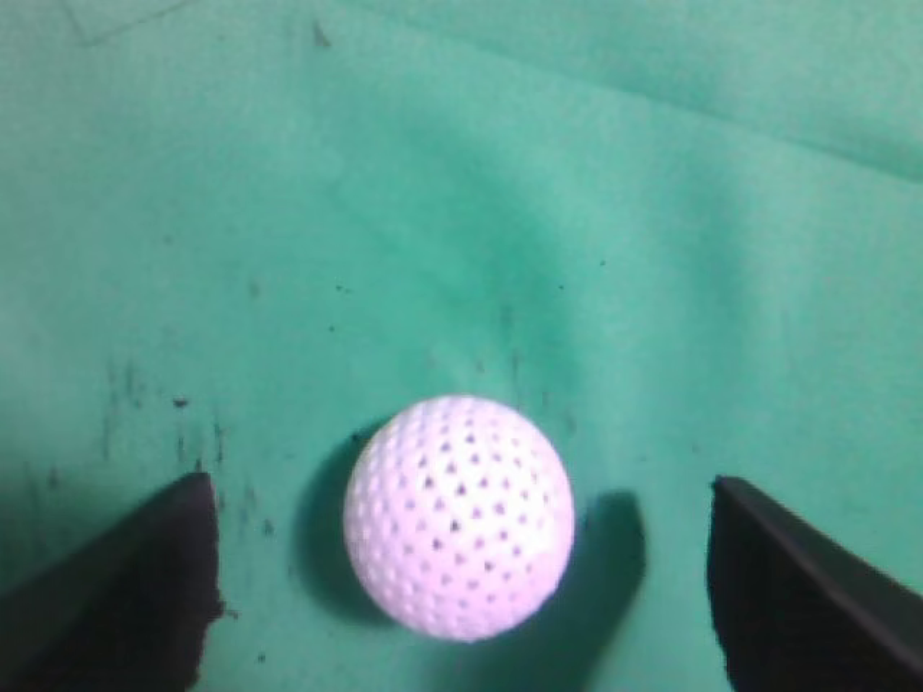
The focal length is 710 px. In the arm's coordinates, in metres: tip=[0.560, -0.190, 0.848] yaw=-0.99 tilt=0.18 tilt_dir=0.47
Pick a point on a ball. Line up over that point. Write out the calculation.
Ball: at (459, 516)
Where the gripper would land: (457, 468)
Error right in the image ≈ 0.000 m
Error up in the image ≈ -0.004 m
Image right, in the arm's axes = (cos(yaw), sin(yaw)) = (cos(-0.99), sin(-0.99)) = (0.549, -0.836)
Image up, in the arm's axes = (-sin(yaw), cos(yaw)) = (0.836, 0.549)
Move = error right × image right + error up × image up = 0.000 × (0.549, -0.836) + (-0.004) × (0.836, 0.549) = (-0.003, -0.002) m
Target = tip + move = (0.560, -0.190) + (-0.003, -0.002) = (0.557, -0.192) m
Distance to move = √((-0.003)² + (-0.002)²) = 0.004 m
Lined up before moving (within 0.02 m)? 0.004 < 0.02, so yes
